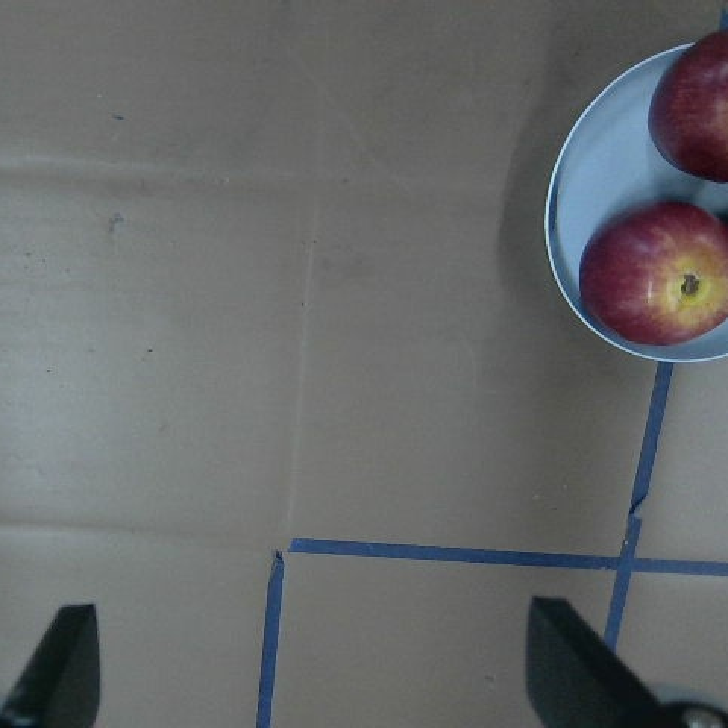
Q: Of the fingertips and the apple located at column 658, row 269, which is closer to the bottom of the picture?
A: The fingertips.
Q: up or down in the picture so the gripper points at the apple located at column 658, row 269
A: Up.
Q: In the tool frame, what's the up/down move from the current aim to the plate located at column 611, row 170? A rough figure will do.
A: Up: 0.15 m.
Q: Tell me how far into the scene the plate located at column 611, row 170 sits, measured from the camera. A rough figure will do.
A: 0.42 m.
